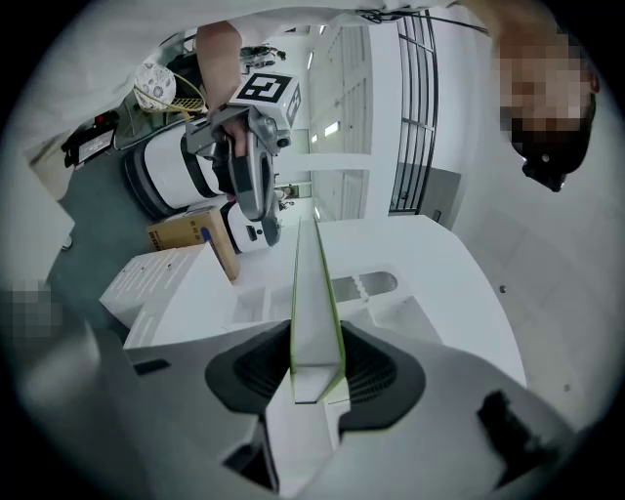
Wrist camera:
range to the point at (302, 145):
5.66 metres
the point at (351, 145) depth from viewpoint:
2.28 metres
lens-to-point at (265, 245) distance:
1.39 metres
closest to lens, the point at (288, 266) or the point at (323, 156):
the point at (288, 266)
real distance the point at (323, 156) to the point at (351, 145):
1.07 metres
